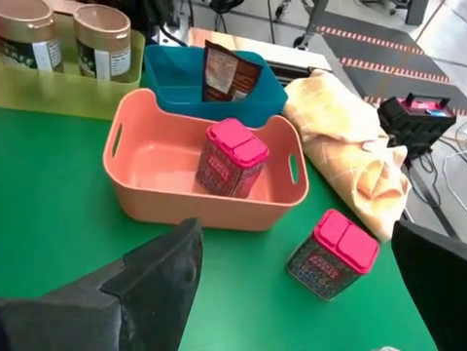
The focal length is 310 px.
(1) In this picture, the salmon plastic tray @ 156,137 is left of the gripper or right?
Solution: Left.
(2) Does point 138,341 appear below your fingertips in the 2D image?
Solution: Yes.
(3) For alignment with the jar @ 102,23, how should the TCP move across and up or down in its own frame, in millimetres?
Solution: Left: 211 mm, then up: 96 mm.
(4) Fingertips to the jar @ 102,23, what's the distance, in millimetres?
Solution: 384 mm.
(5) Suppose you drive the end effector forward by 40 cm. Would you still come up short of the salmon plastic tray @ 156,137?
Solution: No.
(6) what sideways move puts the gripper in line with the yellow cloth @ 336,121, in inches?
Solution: Right: 3.4 in.
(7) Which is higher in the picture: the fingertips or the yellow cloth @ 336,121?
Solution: The yellow cloth @ 336,121.
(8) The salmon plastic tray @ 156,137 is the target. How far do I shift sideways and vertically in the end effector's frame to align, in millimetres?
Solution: Left: 161 mm, then down: 38 mm.
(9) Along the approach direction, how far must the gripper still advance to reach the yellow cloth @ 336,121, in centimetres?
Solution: 38.5 cm.
